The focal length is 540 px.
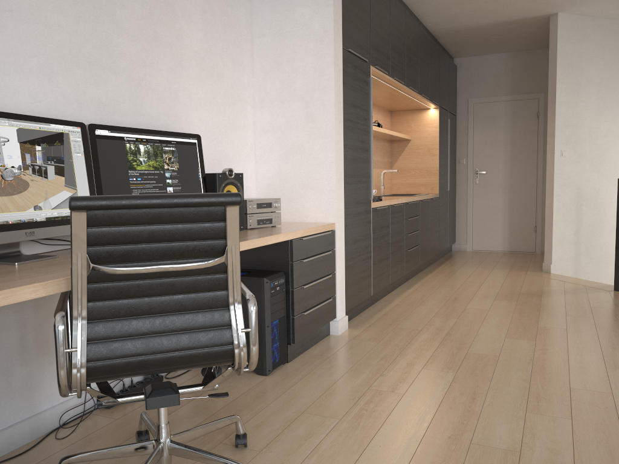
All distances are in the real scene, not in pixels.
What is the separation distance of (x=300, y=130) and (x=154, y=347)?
2.23m

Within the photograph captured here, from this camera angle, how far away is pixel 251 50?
11.9 ft

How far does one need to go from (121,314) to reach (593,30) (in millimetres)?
5914

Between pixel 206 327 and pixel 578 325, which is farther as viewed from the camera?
pixel 578 325

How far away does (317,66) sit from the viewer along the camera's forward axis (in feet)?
11.3

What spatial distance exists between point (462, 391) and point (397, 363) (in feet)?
1.59

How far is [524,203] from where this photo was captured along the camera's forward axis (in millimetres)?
7272

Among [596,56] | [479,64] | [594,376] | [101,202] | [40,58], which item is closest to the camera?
[101,202]

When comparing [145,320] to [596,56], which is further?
[596,56]

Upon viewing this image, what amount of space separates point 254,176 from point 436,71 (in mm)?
3474

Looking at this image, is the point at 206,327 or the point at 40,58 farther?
the point at 40,58

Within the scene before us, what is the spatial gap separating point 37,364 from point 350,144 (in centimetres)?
238

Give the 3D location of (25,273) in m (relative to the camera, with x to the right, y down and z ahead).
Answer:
(-0.89, 0.13, 1.68)

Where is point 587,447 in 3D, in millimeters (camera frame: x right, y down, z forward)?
(1050, 815, 2027)

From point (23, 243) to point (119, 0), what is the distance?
1244 millimetres

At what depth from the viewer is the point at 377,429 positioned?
7.22ft

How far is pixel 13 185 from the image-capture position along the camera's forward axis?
1.90m

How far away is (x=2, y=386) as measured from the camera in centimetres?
205

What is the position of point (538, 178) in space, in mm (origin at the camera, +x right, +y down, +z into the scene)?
(3064, -714, 7159)

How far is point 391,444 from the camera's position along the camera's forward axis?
208 centimetres

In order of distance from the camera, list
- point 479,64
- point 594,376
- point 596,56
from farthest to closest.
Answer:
point 479,64, point 596,56, point 594,376

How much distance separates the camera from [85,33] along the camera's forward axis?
2.37 meters

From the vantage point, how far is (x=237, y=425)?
2.03 meters
